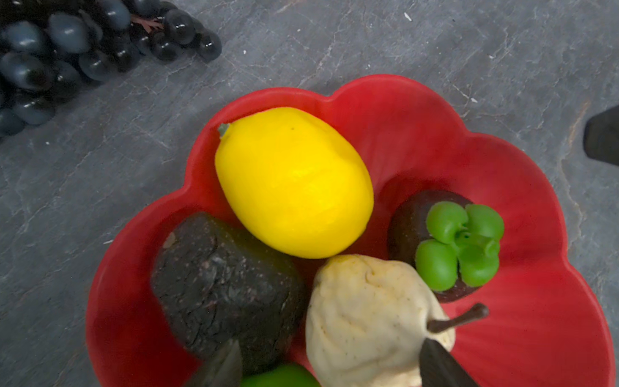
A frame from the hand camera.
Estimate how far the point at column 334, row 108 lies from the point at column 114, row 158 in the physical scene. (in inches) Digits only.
5.7
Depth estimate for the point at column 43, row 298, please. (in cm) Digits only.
17.3
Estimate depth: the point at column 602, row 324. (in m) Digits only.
0.142
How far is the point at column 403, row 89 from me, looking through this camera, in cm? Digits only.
16.7
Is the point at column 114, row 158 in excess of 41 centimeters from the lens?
nope
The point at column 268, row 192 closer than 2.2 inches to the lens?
nope
